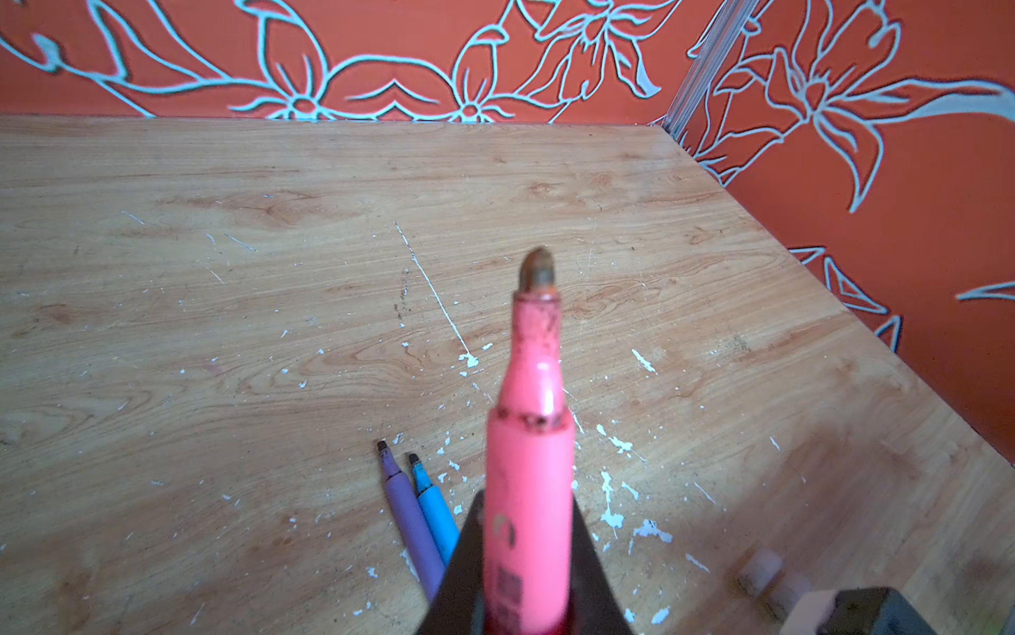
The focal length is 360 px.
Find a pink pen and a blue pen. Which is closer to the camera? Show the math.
Pink pen: pixel (530, 424), depth ≈ 5.6 cm
Blue pen: pixel (442, 525), depth ≈ 22.7 cm
Compare the depths: 5.6 < 22.7
Closer: pink pen
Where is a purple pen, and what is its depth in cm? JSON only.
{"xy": [410, 521], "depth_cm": 22.4}
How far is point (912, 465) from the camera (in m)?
0.365
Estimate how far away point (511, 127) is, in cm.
56.6
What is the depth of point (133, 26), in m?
0.357
